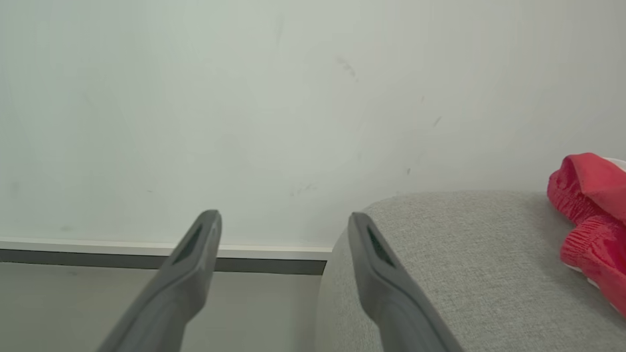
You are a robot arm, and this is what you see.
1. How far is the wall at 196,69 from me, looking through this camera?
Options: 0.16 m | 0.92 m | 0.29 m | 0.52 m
0.52 m
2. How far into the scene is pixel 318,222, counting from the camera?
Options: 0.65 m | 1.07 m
0.65 m
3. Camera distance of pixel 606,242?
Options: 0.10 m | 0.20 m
0.20 m
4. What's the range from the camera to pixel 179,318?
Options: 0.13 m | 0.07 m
0.07 m
